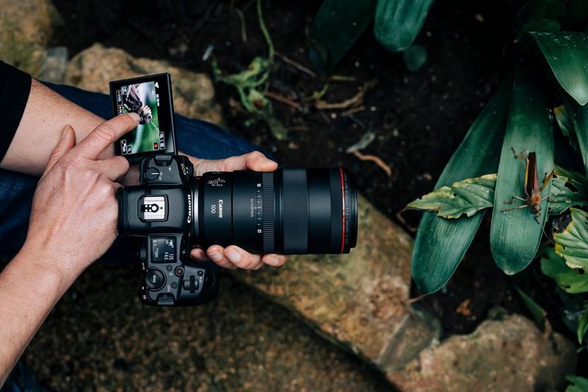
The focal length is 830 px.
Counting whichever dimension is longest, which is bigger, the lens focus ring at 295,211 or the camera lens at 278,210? The camera lens is larger.
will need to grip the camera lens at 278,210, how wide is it Something like 7.8 centimetres.
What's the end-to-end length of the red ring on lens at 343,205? 8.0 centimetres, roughly.
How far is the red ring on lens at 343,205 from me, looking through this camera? Approximately 78.0 centimetres.
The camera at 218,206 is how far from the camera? I'd estimate 77.9 centimetres.
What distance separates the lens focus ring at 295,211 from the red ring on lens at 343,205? Looks like 4.6 centimetres.
